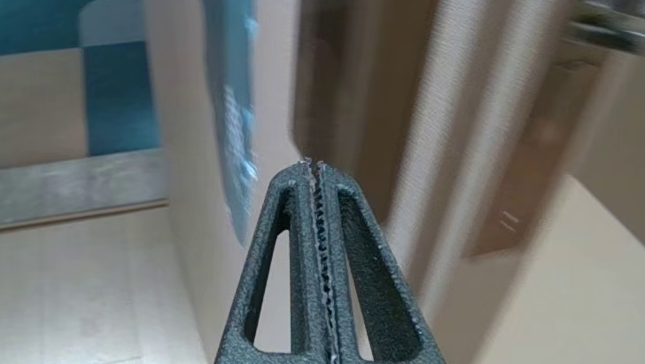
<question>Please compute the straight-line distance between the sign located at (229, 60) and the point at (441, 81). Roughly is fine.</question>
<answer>7cm</answer>
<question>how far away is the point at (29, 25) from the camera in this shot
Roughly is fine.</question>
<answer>213cm</answer>
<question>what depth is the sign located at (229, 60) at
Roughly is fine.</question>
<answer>20cm</answer>
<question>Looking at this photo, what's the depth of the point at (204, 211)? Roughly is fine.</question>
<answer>76cm</answer>
